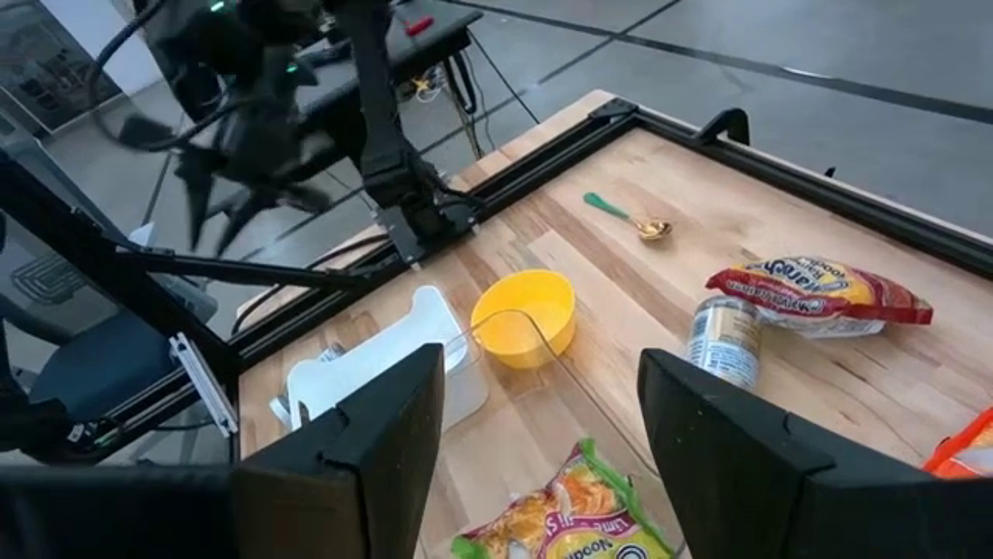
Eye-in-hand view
- the noodle packet seen at (818, 297) lateral offset: 24.5 cm right
- depth reading for the can: 42.6 cm
- the can left-right relation to gripper: right
